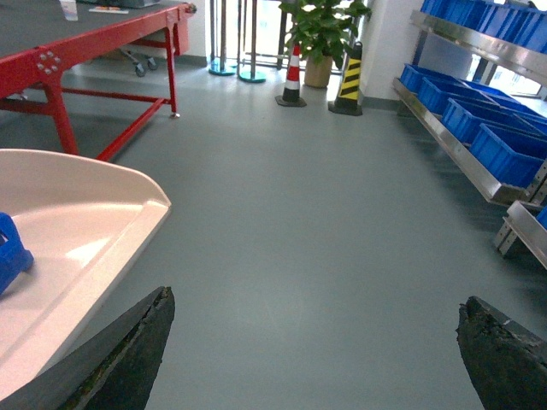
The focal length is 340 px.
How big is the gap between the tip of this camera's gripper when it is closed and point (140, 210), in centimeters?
23.4

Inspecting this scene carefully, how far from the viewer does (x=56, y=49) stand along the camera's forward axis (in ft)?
4.401

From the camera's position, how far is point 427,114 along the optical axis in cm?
262.9

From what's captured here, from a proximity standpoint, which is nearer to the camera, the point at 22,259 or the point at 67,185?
the point at 22,259

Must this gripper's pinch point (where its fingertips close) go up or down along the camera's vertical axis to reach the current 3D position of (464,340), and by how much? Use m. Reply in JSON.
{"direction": "down", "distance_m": 0.021}

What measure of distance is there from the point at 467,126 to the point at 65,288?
7.832 feet

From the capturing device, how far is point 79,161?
0.300 metres

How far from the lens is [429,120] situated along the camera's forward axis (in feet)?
8.477

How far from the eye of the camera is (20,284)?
9.40 inches

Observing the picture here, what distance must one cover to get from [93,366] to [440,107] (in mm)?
2923

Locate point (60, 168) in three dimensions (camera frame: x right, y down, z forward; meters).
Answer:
(-0.192, -0.039, 0.297)

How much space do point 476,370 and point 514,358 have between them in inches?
1.44

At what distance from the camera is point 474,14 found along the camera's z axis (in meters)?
2.205

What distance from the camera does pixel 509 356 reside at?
80 millimetres

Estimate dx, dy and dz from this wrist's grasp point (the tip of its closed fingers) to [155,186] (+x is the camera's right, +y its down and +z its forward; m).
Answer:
(-0.124, -0.047, 0.218)

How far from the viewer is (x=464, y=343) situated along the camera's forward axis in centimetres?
11.7

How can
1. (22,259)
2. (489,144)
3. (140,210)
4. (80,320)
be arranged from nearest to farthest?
1. (80,320)
2. (22,259)
3. (140,210)
4. (489,144)

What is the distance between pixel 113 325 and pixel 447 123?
2684 mm

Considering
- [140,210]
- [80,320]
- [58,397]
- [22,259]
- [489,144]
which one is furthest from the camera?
[489,144]

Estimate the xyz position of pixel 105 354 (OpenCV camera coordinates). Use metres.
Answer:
(-0.037, 0.030, 0.072)

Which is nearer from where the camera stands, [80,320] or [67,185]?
[80,320]

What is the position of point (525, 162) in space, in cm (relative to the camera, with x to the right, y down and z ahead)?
(124.6, -25.5, 171.3)

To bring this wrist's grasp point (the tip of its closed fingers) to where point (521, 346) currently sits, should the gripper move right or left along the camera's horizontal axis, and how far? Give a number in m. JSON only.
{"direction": "right", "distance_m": 0.045}

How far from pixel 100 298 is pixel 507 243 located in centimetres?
212.9

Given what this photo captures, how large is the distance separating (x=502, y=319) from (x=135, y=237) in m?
0.246

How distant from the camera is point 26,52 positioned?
119.4cm

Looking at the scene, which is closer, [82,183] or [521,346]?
[521,346]
